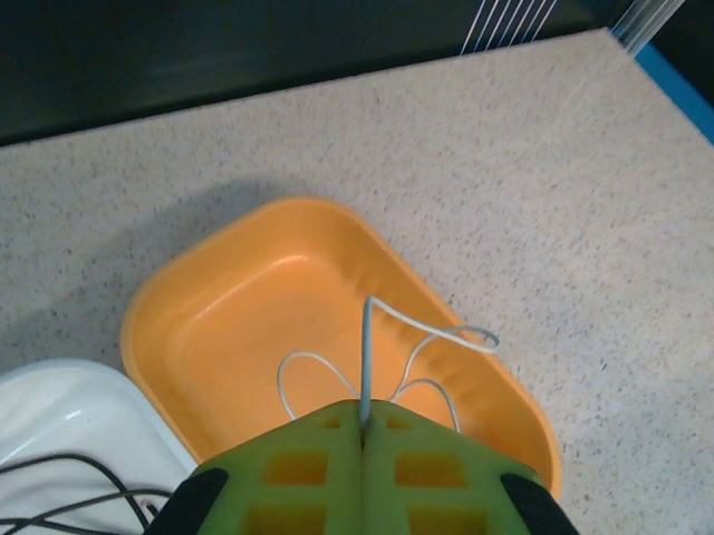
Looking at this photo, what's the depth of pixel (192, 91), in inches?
Pixel (192, 91) sits 14.7 in from the camera.

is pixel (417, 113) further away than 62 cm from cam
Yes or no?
No.

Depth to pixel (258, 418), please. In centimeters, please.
From where the picture was taken, pixel (258, 418) is about 27.9 cm away.

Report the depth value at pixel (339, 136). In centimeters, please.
Relative to the camera, pixel (339, 136) sits at a depth of 39.8 cm.

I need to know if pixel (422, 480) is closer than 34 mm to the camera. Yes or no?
No.

